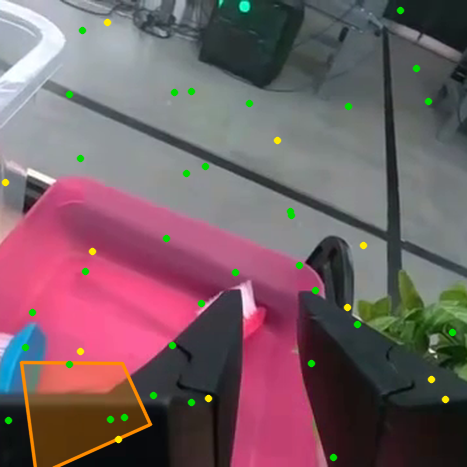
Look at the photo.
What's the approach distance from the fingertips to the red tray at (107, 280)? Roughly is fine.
185 millimeters

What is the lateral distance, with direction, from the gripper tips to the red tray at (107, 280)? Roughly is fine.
Left 101 millimeters

